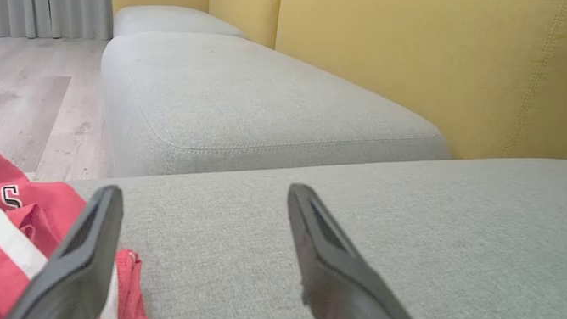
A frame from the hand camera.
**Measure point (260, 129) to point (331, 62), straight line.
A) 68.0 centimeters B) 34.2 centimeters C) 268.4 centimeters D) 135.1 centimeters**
A)

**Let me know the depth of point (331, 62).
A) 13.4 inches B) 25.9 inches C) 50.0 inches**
C)

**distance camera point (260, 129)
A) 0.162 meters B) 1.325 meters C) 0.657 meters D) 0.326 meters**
C)

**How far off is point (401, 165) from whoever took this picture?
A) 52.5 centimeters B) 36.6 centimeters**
A)

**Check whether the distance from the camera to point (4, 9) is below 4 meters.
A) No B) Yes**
B)

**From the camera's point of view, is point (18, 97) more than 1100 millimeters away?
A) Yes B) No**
A)

